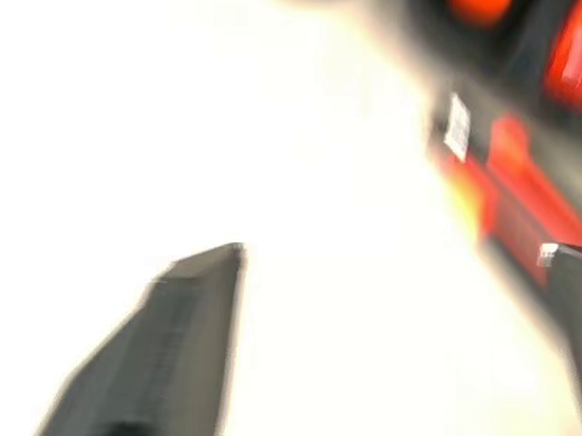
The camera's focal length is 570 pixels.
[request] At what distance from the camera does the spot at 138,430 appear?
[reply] Roughly 6 centimeters from the viewpoint.
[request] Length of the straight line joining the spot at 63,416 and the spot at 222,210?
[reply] Looks like 11 centimeters.
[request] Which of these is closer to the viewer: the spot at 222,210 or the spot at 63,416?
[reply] The spot at 63,416.
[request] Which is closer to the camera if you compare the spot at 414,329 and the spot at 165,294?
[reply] the spot at 165,294
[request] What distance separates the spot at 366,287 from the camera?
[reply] Depth: 17 centimeters.
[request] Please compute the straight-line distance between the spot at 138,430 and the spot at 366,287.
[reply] Around 11 centimeters.
